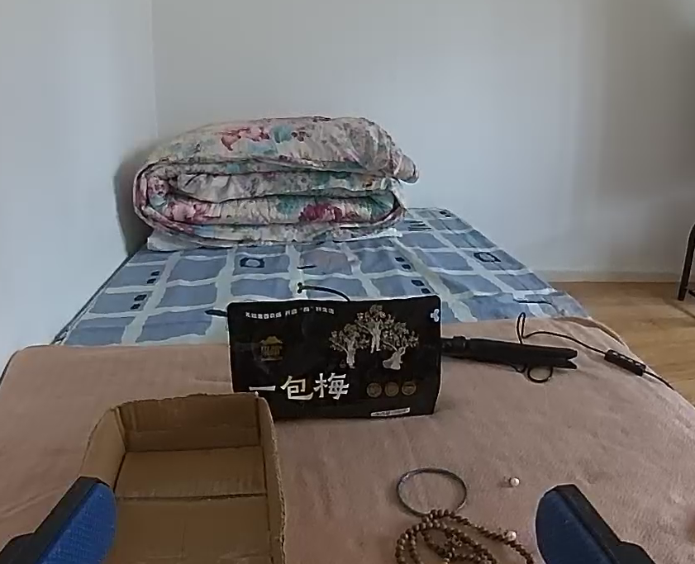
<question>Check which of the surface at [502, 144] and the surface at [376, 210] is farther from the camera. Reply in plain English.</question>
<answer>Farther: the surface at [502, 144]</answer>
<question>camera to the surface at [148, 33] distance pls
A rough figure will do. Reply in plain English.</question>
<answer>About 1.5 meters from the camera.</answer>
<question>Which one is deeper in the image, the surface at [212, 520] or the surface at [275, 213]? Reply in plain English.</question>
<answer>The surface at [275, 213].</answer>
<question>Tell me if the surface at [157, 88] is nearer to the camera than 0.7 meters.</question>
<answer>no</answer>
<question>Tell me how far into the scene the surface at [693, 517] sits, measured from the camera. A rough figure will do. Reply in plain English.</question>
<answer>Around 0.4 meters.</answer>
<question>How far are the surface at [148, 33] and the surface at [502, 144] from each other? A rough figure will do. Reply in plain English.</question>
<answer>Best guess: 1.3 meters.</answer>
